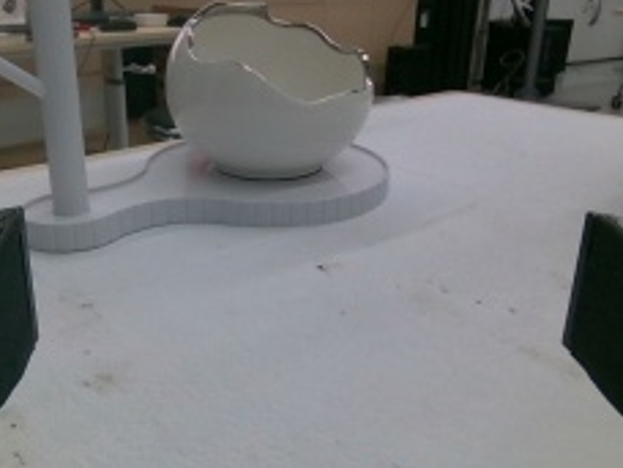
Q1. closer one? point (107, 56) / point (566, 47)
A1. point (107, 56)

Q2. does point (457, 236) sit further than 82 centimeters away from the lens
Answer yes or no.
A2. no

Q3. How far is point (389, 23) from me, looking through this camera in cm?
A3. 334.0 centimeters

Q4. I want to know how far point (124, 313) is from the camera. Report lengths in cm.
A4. 25.1 centimeters

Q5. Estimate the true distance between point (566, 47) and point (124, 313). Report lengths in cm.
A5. 438.2 centimeters

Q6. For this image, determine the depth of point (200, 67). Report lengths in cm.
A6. 33.8 centimeters

